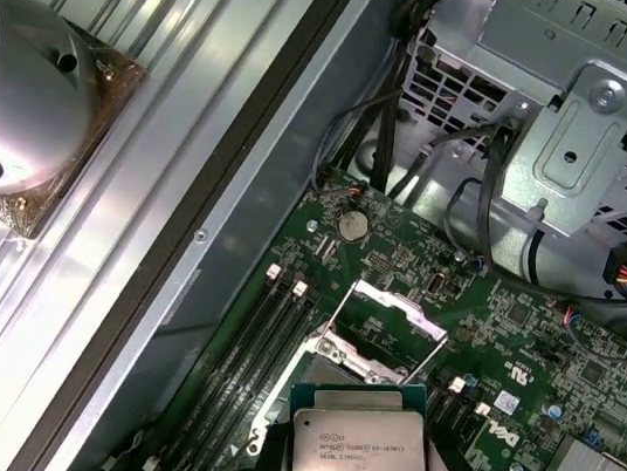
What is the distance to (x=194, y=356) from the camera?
0.982 feet

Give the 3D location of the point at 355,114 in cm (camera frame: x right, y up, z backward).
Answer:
(3.0, 8.6, -33.6)

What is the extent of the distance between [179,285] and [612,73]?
0.768ft

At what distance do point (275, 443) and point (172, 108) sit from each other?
29.4 centimetres

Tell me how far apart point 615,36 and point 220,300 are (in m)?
0.256

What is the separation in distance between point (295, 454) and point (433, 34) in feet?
0.709

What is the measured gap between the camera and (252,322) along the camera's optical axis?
31.0 cm

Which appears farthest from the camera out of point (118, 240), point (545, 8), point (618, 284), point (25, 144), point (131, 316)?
point (118, 240)

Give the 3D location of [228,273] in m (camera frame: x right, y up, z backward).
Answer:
(-0.048, -0.022, -0.263)

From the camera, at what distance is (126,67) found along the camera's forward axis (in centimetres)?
35.8

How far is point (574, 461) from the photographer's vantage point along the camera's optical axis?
279mm

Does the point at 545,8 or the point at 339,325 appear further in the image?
the point at 339,325

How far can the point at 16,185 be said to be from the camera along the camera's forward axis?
0.340 m

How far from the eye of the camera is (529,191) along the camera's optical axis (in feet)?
0.763

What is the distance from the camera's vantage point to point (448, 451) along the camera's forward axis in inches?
5.12

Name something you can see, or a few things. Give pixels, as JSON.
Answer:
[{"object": "cpu cover", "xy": [401, 305]}]

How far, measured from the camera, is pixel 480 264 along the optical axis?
0.955ft

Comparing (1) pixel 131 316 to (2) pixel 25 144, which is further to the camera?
(2) pixel 25 144
